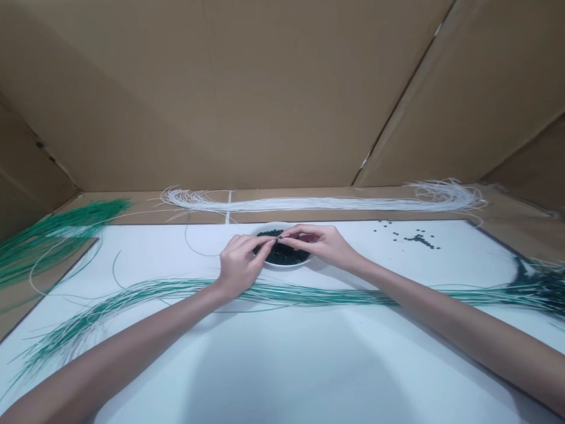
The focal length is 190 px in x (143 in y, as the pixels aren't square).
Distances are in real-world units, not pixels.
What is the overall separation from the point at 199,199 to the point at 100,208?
0.25 m

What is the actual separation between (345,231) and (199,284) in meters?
0.31

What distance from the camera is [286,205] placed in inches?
18.49

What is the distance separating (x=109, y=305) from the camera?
218 millimetres

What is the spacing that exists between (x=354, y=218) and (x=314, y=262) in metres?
0.18

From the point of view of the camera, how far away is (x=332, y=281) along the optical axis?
31.7cm

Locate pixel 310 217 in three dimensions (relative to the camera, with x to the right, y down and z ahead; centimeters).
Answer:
(6.0, 1.8, 45.6)

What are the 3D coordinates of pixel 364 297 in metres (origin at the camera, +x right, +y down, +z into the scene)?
(0.112, 0.160, 0.294)

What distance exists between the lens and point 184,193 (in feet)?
1.55

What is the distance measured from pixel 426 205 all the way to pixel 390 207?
0.08m

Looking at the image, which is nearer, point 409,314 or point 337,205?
point 409,314

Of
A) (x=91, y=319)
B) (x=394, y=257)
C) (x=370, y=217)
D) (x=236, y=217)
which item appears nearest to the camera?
(x=91, y=319)

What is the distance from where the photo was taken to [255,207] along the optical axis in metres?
0.46

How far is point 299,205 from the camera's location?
1.557 feet

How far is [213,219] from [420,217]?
1.518 feet

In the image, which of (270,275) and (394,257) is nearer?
(270,275)

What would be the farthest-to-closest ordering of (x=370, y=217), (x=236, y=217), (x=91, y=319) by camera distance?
(x=370, y=217) > (x=236, y=217) > (x=91, y=319)

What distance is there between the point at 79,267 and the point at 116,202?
0.769ft

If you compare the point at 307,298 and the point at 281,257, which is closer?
the point at 307,298

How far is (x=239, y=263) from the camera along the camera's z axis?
0.778 ft

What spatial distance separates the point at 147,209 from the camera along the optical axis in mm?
401

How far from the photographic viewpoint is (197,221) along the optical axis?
1.299 feet

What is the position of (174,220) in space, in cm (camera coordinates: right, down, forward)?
(-24.5, 2.6, 38.5)
